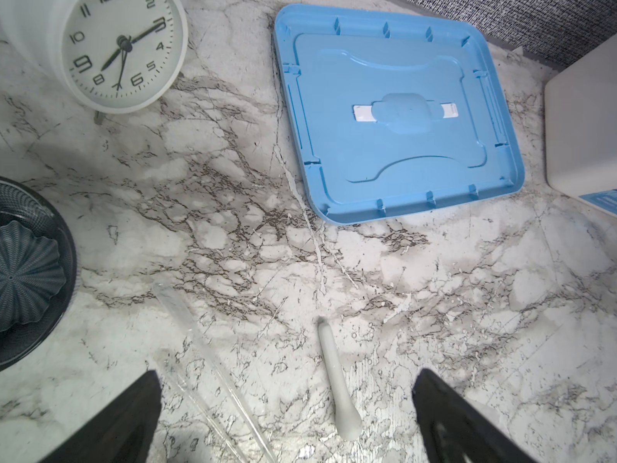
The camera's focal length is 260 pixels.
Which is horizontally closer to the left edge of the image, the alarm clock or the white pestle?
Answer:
The alarm clock
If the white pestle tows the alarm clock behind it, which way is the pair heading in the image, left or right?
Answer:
Right
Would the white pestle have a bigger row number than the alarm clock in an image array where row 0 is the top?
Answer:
Yes
